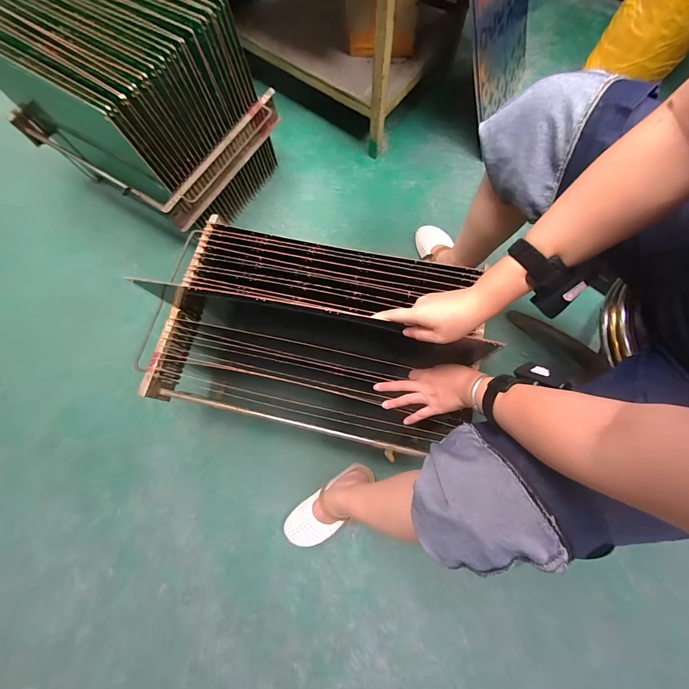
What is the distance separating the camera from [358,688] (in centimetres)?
64.4

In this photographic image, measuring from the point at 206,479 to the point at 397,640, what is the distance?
1.806ft

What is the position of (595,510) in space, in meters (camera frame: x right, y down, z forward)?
(0.248, 0.164, 0.312)

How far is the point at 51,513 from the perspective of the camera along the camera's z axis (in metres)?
0.743

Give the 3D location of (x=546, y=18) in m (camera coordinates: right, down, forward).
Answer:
(0.718, -1.159, 1.117)

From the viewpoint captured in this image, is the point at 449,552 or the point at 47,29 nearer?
the point at 449,552

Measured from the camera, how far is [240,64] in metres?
0.665

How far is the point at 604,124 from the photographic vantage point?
39.1cm

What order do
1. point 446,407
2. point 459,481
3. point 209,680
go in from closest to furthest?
point 459,481
point 446,407
point 209,680

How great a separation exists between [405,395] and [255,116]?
2.404 feet

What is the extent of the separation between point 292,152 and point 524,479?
1018 mm

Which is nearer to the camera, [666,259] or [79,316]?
[666,259]

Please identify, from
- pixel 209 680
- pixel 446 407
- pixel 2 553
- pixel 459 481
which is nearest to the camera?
pixel 459 481

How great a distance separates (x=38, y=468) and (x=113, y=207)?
0.727m

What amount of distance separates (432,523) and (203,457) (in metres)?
0.592

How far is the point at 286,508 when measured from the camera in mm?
737

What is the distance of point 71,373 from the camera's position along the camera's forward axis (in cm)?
80.0

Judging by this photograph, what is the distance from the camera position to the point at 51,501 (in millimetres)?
748

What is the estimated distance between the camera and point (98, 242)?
871mm

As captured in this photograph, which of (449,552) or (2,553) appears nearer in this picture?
(449,552)

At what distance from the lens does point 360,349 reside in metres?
0.784

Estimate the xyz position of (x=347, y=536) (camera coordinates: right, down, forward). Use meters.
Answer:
(0.006, 0.442, 0.723)

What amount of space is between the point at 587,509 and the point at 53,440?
3.490ft
